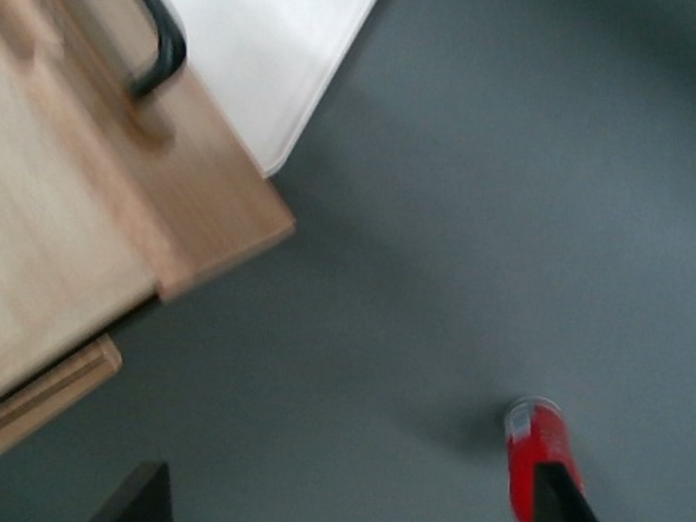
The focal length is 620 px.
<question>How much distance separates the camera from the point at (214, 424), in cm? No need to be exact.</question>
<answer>Approximately 59 cm.</answer>
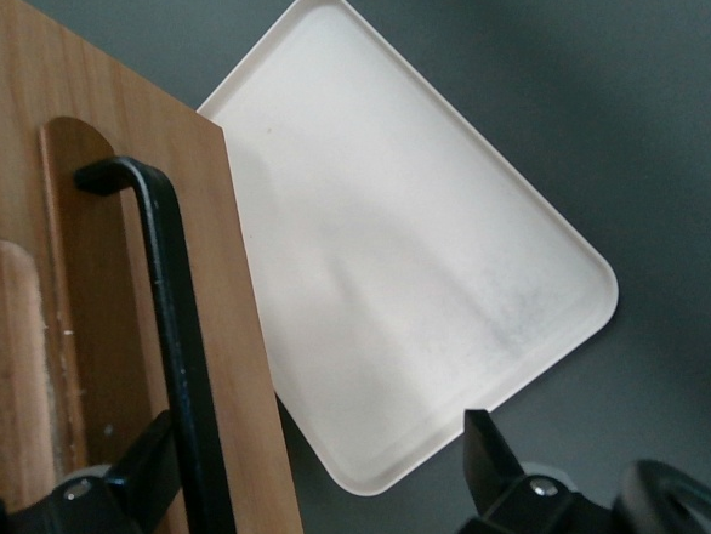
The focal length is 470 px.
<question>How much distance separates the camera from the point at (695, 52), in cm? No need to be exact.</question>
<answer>Approximately 32 cm.</answer>
